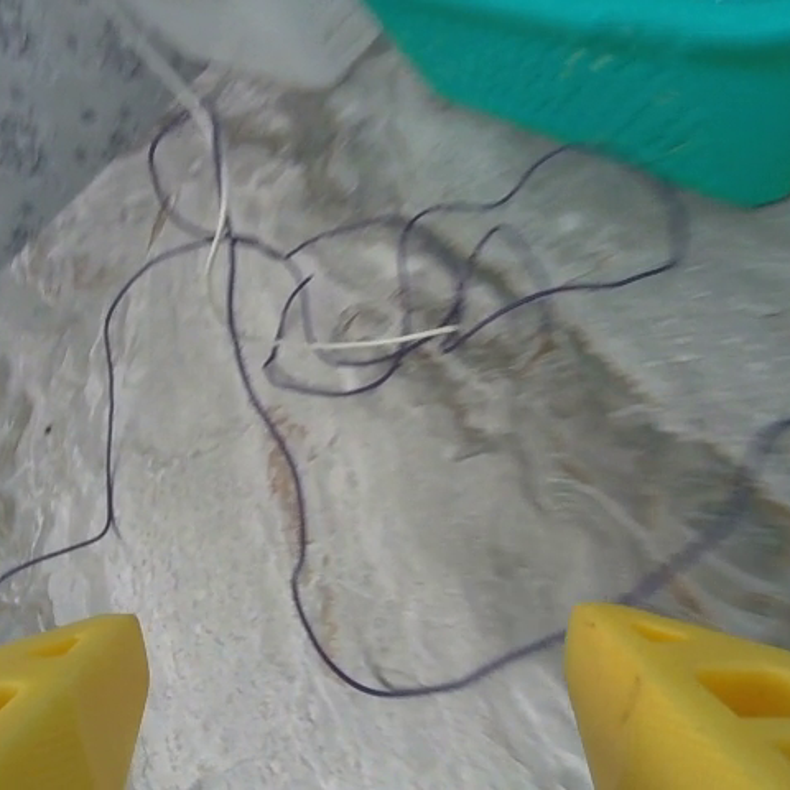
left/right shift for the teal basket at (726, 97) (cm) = right: 11.0
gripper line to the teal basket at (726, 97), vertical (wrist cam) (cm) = up: 7.1
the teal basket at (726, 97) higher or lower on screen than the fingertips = higher
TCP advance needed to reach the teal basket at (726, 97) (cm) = 13.5
